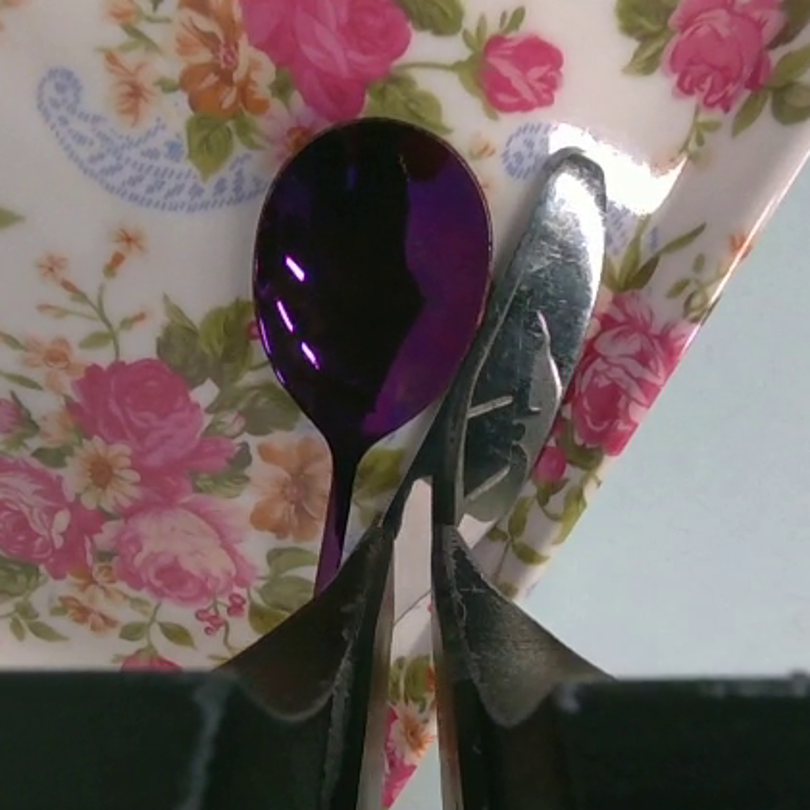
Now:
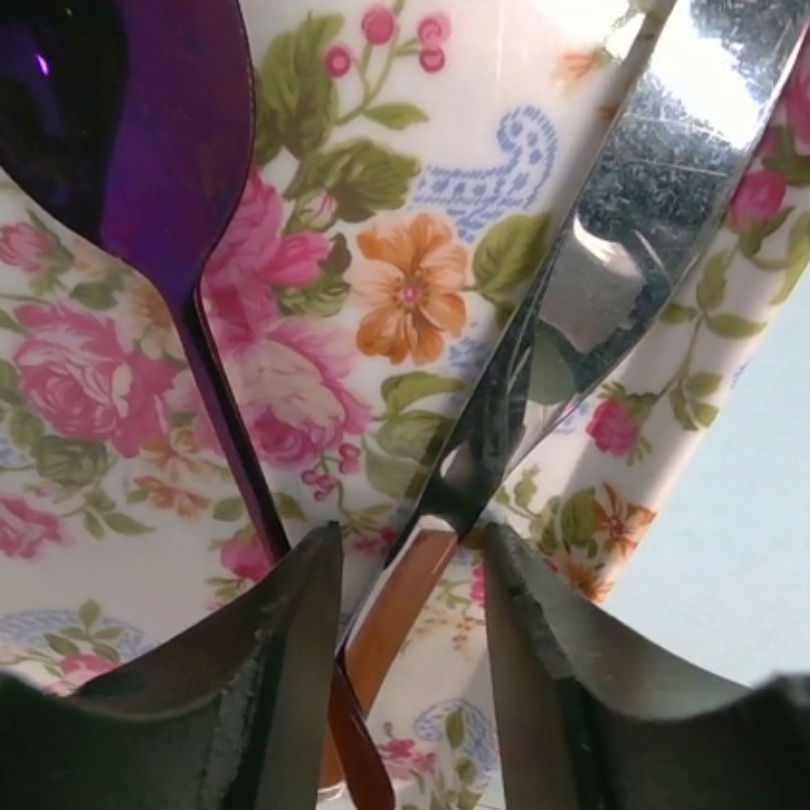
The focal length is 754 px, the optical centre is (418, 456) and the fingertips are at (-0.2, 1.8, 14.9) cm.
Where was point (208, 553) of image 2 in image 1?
[111, 664]
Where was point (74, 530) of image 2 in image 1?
[0, 630]
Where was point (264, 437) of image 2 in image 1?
[169, 580]
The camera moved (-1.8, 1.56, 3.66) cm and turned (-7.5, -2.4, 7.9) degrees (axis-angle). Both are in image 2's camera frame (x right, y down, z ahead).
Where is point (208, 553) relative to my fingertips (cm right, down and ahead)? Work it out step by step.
Same point in image 1: (111, 664)
Lens distortion: small
With the camera's turn undone = (111, 664) rotated by (7.5, 2.4, -7.9) degrees = (179, 595)
Parallax in y = 595 - 553 = 42 px
Pixels from centre = 595 - 456 = 139 px
Depth = (focal length * move down - pixels from centre * move ahead) / parallax = (754 * 1.56 - 139 * 3.66) / 42 = (1176.24 - 508.74) / 42 = 667.5 / 42 = 15.9 cm
Right of the camera = (x - centre x) * depth / focal length = (208 - 418) * 15.9 / 754 = -4.4 cm
Down from the camera = (y - centre y) * depth / focal length = (553 - 456) * 15.9 / 754 = 2.0 cm
Offset = (right, down, depth) - fingertips = (-4.4, 2.0, 15.9) - (-0.2, 1.8, 14.9) = (-4.2, 0.2, 1.0) cm
Is that point where the fingertips would close? maybe
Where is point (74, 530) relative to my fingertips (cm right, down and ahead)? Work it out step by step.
Same point in image 1: (0, 630)
Lens distortion: small
With the camera's turn undone = (0, 630) rotated by (7.5, 2.4, -7.9) degrees = (70, 577)
Parallax in y = 577 - 530 = 47 px
Pixels from centre = 577 - 456 = 121 px
Depth = (focal length * move down - pixels from centre * move ahead) / parallax = (754 * 1.56 - 121 * 3.66) / 47 = (1176.24 - 442.86) / 47 = 733.38 / 47 = 15.6 cm
Right of the camera = (x - centre x) * depth / focal length = (74 - 418) * 15.6 / 754 = -7.1 cm
Down from the camera = (y - centre y) * depth / focal length = (530 - 456) * 15.6 / 754 = 1.5 cm
Offset = (right, down, depth) - fingertips = (-7.1, 1.5, 15.6) - (-0.2, 1.8, 14.9) = (-6.9, -0.3, 0.7) cm
Is that point where the fingertips would close? no
